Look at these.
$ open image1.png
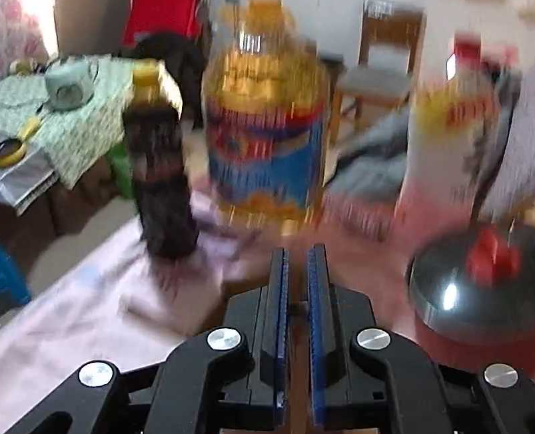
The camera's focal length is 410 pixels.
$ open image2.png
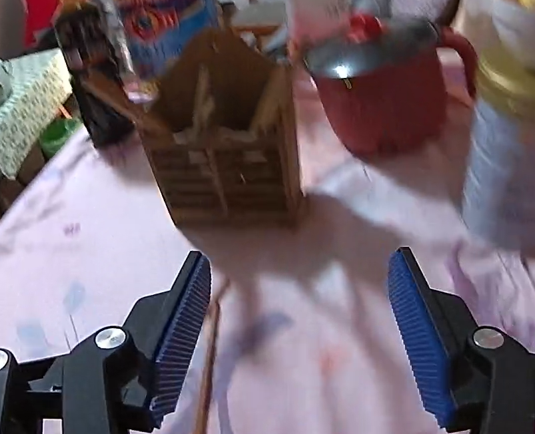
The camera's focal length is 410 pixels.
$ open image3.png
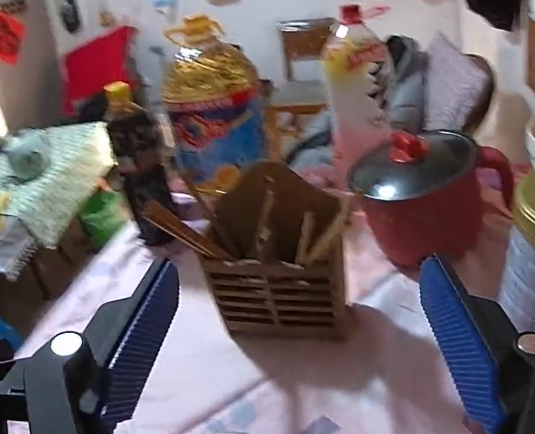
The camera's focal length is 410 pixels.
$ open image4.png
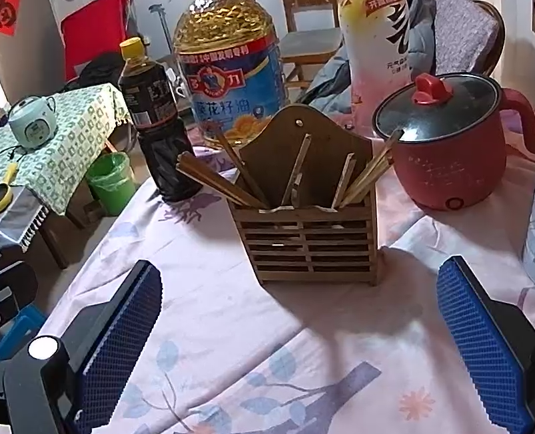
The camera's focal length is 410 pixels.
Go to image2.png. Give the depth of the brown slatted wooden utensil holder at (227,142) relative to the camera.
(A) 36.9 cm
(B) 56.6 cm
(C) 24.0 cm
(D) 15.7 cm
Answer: A
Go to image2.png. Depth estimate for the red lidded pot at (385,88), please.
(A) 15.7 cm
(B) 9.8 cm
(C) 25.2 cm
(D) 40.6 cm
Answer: D
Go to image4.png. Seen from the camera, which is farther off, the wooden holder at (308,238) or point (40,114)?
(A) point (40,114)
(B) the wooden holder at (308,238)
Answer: A
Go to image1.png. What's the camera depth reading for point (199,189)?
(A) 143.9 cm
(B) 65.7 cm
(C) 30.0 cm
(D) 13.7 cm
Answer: B
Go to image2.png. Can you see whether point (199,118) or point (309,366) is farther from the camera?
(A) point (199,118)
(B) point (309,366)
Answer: A
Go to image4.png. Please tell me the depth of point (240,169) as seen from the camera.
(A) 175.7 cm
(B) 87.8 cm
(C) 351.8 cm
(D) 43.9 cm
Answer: D
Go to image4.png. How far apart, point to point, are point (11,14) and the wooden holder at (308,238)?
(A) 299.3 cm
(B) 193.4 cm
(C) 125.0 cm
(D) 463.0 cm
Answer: A
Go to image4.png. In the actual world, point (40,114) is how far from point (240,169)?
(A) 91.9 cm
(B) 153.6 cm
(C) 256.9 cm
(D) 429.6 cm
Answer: B
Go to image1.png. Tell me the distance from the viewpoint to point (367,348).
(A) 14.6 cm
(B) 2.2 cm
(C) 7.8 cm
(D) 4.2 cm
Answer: C
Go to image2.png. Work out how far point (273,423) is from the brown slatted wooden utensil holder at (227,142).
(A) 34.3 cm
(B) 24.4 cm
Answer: B
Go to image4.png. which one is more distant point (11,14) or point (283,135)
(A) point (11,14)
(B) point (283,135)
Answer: A
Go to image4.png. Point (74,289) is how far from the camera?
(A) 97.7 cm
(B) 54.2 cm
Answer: B
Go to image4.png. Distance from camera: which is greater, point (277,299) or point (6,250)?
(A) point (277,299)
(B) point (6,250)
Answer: B
